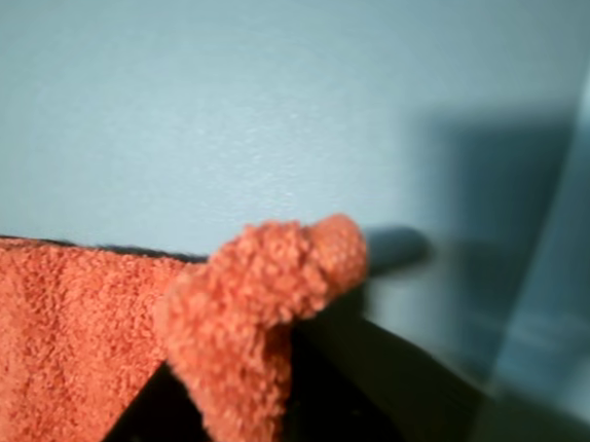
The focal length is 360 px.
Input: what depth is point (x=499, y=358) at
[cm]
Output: approximately 7.8 cm
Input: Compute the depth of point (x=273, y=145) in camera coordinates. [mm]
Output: approximately 83 mm
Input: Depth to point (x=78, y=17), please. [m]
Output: approximately 0.092 m
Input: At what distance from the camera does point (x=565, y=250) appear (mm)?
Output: approximately 74 mm
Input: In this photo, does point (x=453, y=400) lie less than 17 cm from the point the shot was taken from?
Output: yes
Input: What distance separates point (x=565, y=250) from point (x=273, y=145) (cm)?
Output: approximately 6.4 cm
